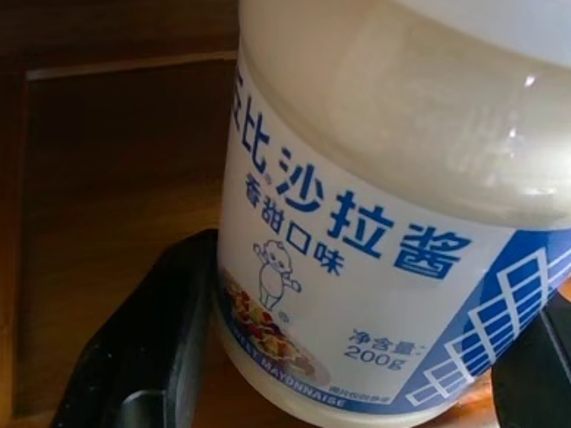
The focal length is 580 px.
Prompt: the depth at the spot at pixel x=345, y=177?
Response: Approximately 60 millimetres.

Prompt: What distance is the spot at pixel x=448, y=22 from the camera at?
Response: That's 50 millimetres.

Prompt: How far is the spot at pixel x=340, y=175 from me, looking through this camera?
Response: About 60 millimetres.

